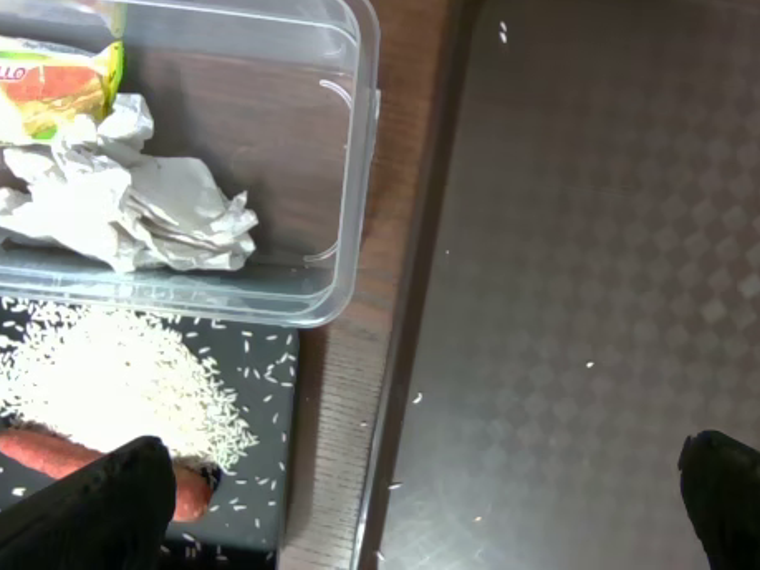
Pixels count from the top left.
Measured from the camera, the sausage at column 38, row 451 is 0.309 meters away.
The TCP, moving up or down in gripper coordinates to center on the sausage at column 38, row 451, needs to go 0.157 meters down.
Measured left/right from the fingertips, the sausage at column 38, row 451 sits 0.223 meters to the left.
